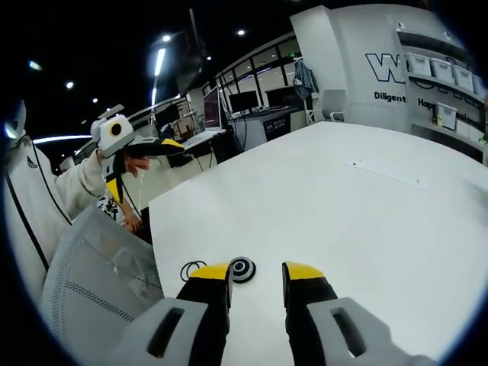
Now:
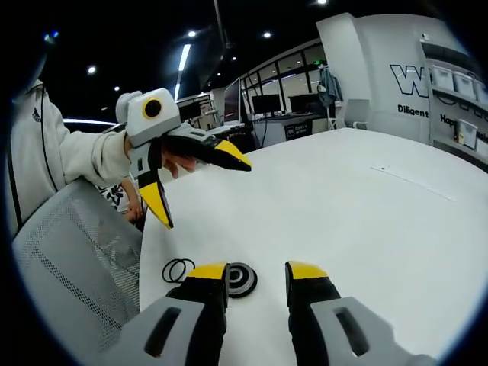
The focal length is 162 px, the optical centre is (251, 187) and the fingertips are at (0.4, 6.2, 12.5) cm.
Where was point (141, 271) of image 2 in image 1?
[161, 276]
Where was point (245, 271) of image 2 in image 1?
[246, 262]
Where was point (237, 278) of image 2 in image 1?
[240, 268]
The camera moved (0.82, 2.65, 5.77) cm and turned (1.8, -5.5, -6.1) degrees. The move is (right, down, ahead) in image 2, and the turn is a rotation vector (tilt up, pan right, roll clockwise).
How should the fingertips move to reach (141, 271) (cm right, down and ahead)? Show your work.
Match in image 1: (161, 276)
Lens distortion: too large to triangulate
Depth: about 18.8 cm
Right of the camera: about -17.6 cm
Down from the camera: about 13.6 cm
Offset = (right, down, depth) - fingertips = (-17.6, 13.6, 18.8) - (0.4, 6.2, 12.5) = (-18.0, 7.4, 6.3) cm
Between the fingers? no
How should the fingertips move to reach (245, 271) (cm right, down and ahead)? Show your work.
Match in image 1: (246, 262)
Lens distortion: small
With the camera's turn undone = (246, 262) rotated by (-1.8, 5.5, 6.1) degrees = (253, 268)
Parallax in x = 253 - 245 = 8 px, too small to triangulate
Depth: about 16.0 cm
Right of the camera: about -0.7 cm
Down from the camera: about 9.2 cm
Offset = (right, down, depth) - fingertips = (-0.7, 9.2, 16.0) - (0.4, 6.2, 12.5) = (-1.1, 3.0, 3.5) cm
Between the fingers? no
